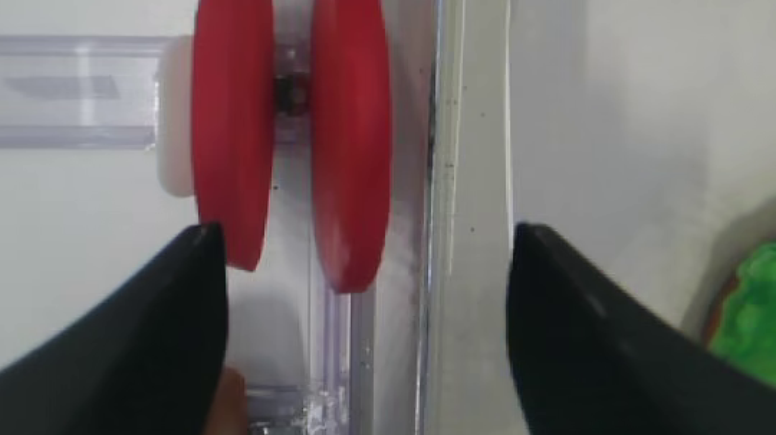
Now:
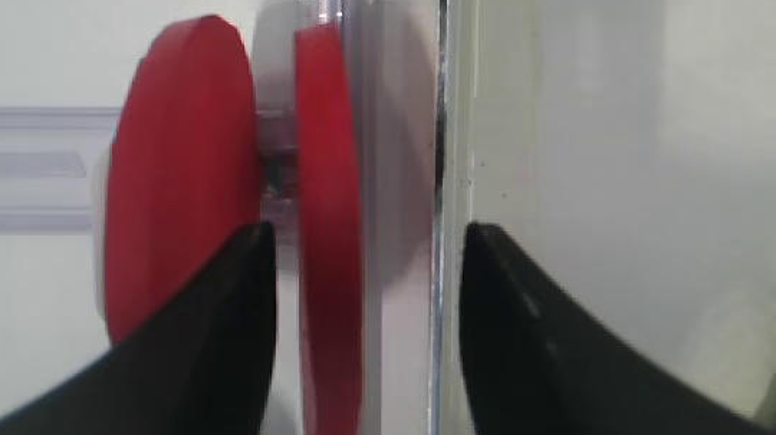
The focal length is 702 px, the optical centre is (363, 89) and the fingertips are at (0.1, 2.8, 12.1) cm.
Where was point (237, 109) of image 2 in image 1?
[264, 31]
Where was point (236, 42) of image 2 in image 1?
out of view
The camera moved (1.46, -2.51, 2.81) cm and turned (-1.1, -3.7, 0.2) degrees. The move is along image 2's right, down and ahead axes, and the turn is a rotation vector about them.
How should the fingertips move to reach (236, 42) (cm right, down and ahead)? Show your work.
In image 1: out of view, so can't triangulate
Depth by eye ≈ 15.9 cm
Right of the camera = (x - centre x) * depth / focal length = (236 - 363) * 15.9 / 702 = -2.9 cm
Down from the camera = (y - centre y) * depth / focal length = (42 - 89) * 15.9 / 702 = -1.1 cm
From the fingertips = (right, down, depth) - fingertips = (-2.9, -1.1, 15.9) - (0.1, 2.8, 12.1) = (-3.0, -3.9, 3.8) cm
If I closed now, would that point be between the fingertips? no
